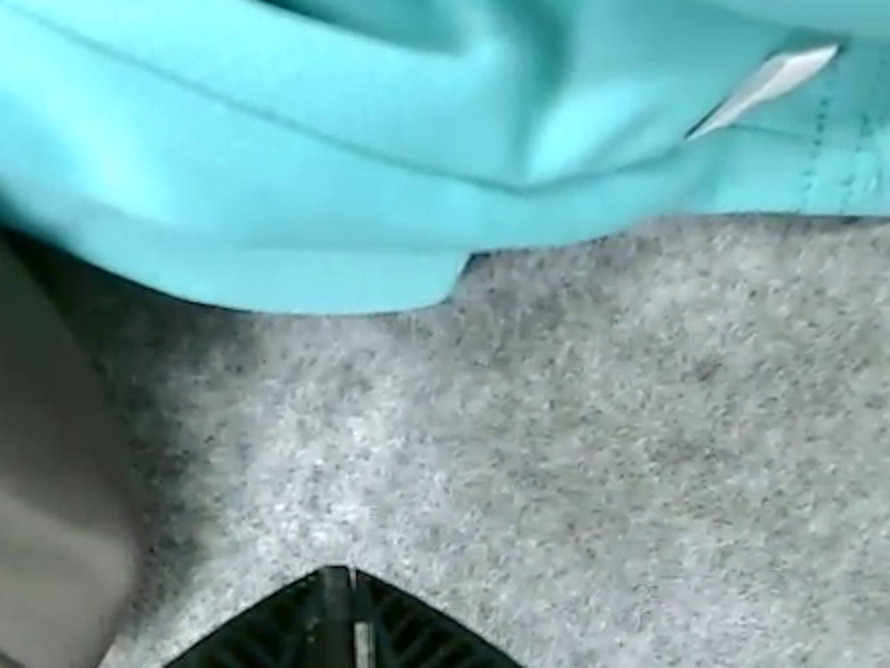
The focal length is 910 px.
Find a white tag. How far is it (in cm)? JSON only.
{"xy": [785, 71], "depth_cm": 10.9}
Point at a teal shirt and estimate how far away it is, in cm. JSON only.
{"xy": [283, 145], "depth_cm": 8.3}
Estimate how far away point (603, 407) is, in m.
0.148
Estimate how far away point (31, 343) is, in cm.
10.9
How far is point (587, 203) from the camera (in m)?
0.107
